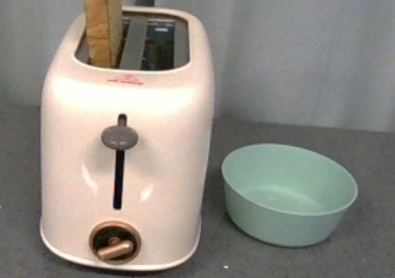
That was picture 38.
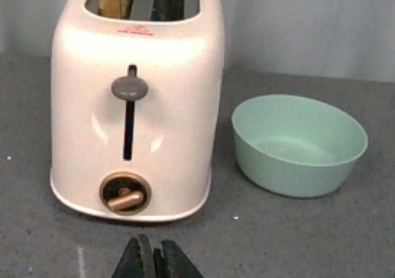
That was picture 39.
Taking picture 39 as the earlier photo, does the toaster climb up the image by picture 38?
No.

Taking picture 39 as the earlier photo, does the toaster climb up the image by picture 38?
No.

